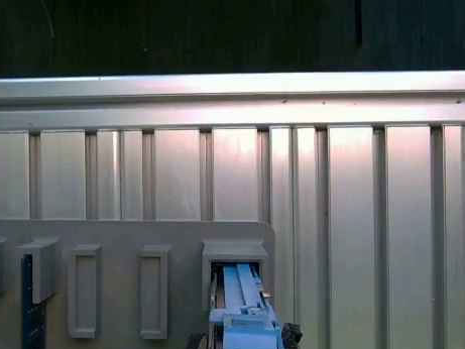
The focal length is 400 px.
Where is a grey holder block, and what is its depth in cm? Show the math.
Location: (152, 255)
Edges: (154, 246), (154, 339)
Size in the image = 339 - 246 = 93 px
True size ≈ 6.0 cm
Depth = focal length × true size / size in the image = 400 × 6.0 / 93 = 25.8 cm
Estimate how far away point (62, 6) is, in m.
1.10
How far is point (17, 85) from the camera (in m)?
0.27
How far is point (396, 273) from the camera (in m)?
0.27
